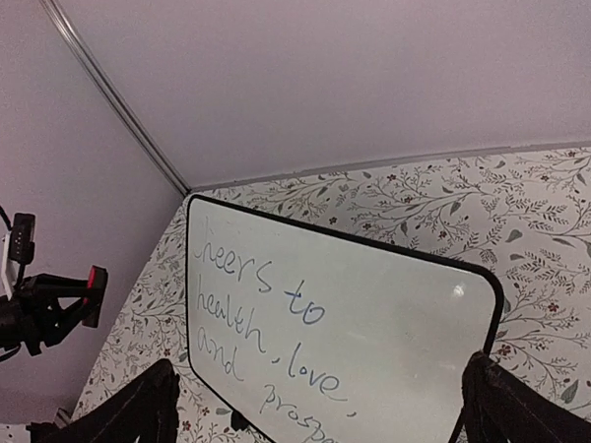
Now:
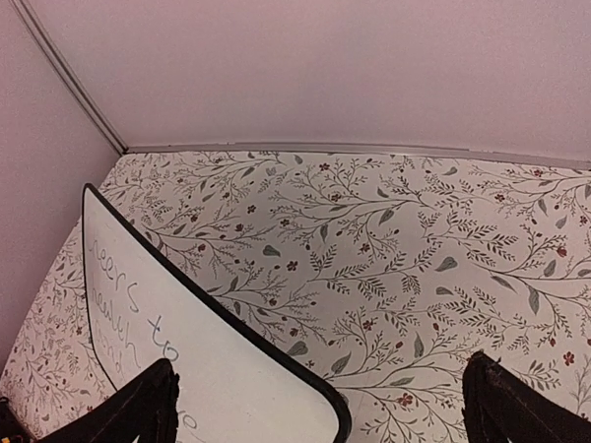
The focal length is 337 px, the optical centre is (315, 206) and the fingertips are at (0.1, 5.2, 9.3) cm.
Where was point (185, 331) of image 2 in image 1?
[336, 281]
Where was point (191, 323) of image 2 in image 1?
[344, 270]
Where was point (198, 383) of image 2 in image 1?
[347, 329]
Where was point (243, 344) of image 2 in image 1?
[404, 263]
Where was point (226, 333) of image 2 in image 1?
[385, 261]
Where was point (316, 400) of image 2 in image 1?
[475, 283]
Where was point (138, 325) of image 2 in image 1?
[268, 304]
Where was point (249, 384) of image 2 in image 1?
[409, 300]
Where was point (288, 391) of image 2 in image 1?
[447, 289]
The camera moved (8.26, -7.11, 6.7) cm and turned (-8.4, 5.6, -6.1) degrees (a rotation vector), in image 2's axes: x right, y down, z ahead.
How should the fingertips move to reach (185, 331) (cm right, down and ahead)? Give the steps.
In image 1: (336, 281)
Lens distortion: too large to triangulate
Depth ≈ 22.8 cm
Right of the camera ≈ -9.8 cm
Down from the camera ≈ 9.3 cm
From the fingertips = (right, down, depth) - fingertips = (-9.8, 9.3, 22.8) - (0.1, 5.2, 9.3) = (-9.9, 4.1, 13.5) cm
Is that point where the fingertips would close? no
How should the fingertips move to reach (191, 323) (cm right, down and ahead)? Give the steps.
In image 1: (344, 270)
Lens distortion: too large to triangulate
Depth ≈ 22.1 cm
Right of the camera ≈ -8.9 cm
Down from the camera ≈ 8.4 cm
From the fingertips = (right, down, depth) - fingertips = (-8.9, 8.4, 22.1) - (0.1, 5.2, 9.3) = (-9.0, 3.2, 12.8) cm
Is that point where the fingertips would close? no
